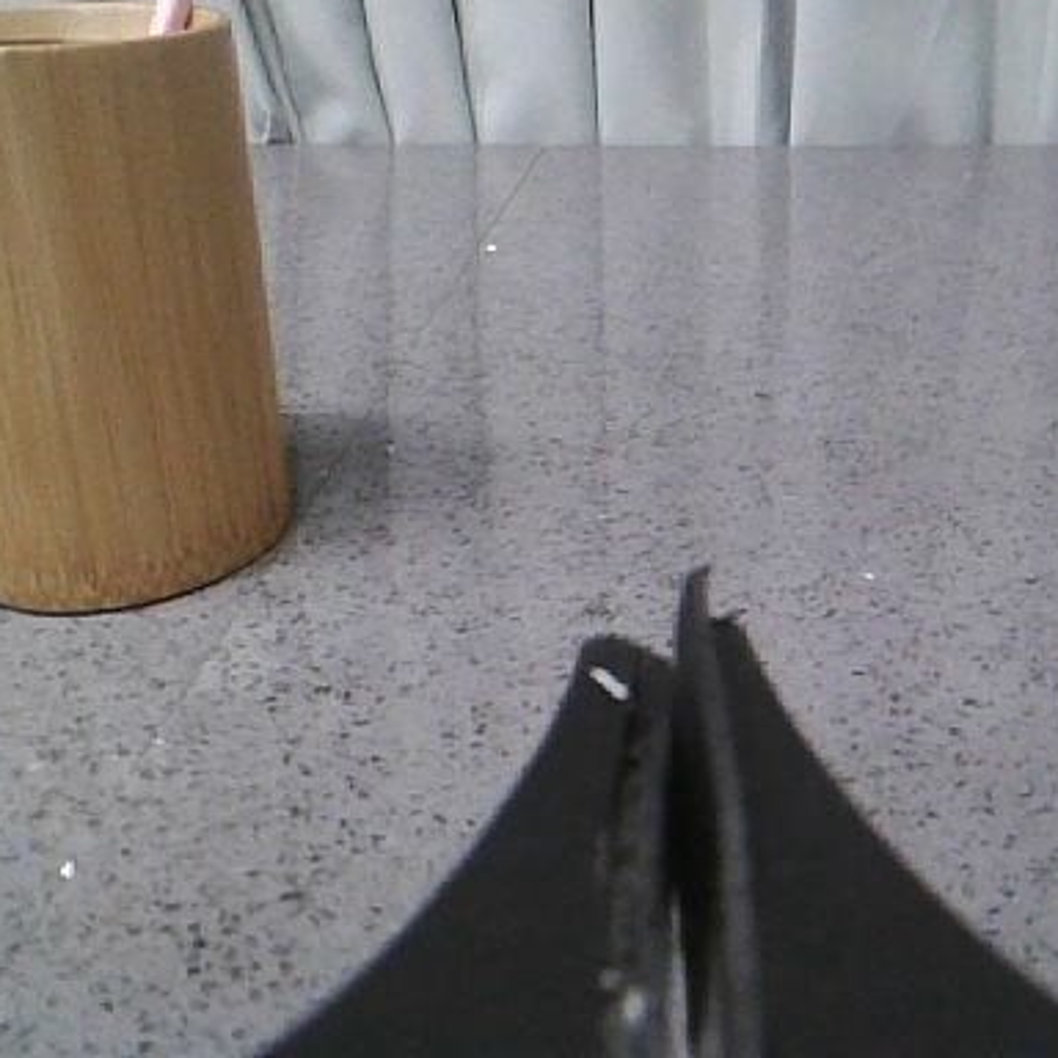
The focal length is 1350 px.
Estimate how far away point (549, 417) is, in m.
0.42
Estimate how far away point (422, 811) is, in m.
0.25
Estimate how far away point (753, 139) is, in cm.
77.0
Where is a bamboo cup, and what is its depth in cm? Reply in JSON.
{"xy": [59, 150], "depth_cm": 28.3}
